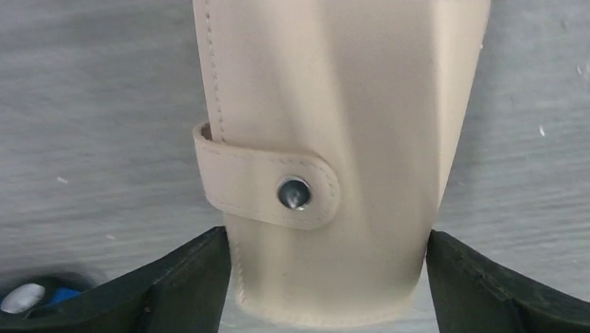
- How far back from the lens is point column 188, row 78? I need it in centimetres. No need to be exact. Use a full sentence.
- Relative to the camera, point column 188, row 78 sits at a depth of 14 centimetres.
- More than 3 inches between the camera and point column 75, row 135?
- yes
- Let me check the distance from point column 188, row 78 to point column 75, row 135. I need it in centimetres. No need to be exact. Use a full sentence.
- The vector from point column 188, row 78 to point column 75, row 135 has a length of 5 centimetres.
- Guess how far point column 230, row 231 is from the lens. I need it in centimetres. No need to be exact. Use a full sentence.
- From where the picture was taken, point column 230, row 231 is about 14 centimetres away.
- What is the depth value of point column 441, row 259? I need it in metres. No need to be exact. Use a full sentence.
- Point column 441, row 259 lies at roughly 0.12 metres from the camera.
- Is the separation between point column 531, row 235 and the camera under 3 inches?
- no
